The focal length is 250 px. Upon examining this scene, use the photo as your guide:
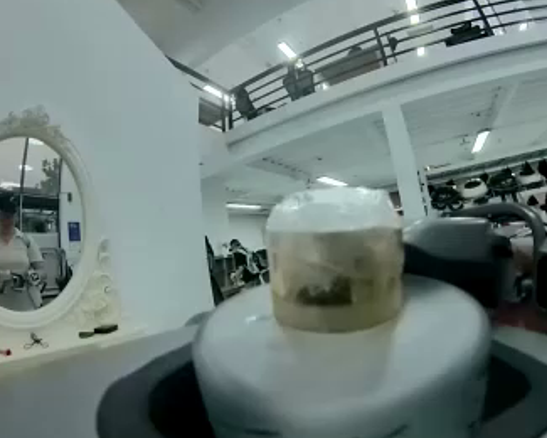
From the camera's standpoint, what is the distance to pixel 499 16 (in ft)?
5.547

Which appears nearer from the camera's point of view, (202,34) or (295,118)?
(295,118)

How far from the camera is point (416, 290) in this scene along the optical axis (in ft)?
0.279

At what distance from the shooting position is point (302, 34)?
4.316 m

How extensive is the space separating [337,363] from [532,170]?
319.2 centimetres

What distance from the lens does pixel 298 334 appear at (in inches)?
2.98

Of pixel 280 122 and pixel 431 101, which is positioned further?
pixel 280 122

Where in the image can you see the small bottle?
(340, 433)

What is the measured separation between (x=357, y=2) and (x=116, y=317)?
5524 mm

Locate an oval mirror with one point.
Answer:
(19, 221)

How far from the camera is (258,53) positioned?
482.8 cm

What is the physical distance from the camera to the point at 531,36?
136.3 cm

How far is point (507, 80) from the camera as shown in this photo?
168.4cm

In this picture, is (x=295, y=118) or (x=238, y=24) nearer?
(x=295, y=118)

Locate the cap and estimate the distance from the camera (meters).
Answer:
[332,256], 0.070 meters

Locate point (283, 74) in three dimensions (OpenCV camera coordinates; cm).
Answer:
(7.6, -213.4, 345.0)

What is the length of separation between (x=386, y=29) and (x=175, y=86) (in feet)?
10.199

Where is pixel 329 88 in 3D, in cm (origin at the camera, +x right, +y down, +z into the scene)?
(62.3, -158.7, 277.5)

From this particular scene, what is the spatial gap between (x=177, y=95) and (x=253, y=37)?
4434 millimetres

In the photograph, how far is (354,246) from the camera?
6.9cm
